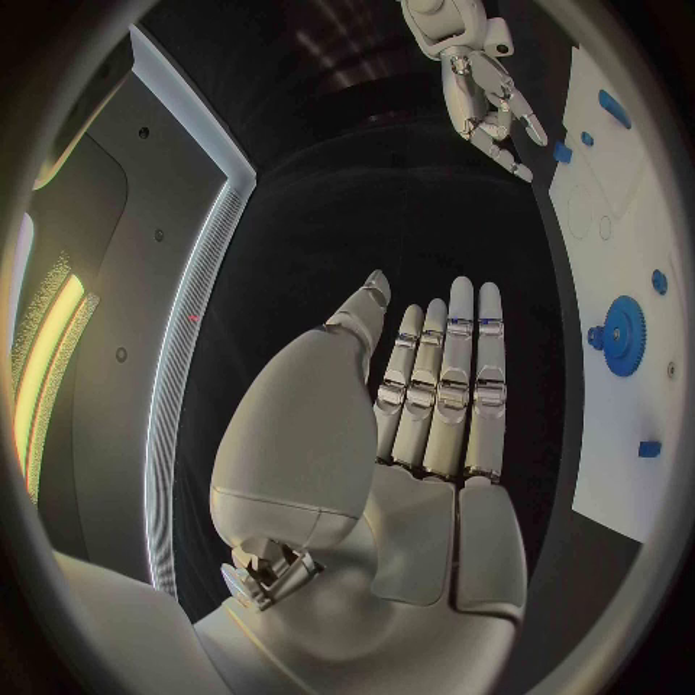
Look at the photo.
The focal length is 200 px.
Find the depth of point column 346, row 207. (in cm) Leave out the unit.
67.6

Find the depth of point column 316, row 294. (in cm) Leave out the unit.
64.7

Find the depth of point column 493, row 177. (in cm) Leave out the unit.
49.4

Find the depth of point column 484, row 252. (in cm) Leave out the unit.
43.4

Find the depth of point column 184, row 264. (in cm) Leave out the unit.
99.7

